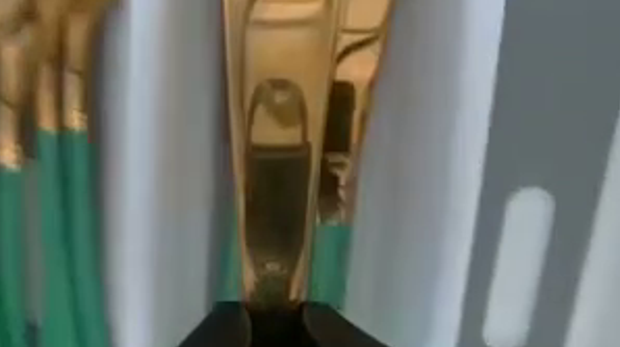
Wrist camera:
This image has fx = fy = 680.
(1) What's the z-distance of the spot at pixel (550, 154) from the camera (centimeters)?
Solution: Maybe 13.9 cm.
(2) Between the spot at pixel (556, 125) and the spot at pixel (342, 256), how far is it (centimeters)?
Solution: Approximately 4.7 cm.
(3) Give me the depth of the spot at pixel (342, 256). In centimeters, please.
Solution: It's 13.5 cm away.
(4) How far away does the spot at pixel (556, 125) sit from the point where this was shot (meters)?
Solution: Close to 0.139 m.
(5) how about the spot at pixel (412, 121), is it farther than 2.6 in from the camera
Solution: Yes
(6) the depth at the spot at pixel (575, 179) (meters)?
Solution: Depth: 0.140 m.
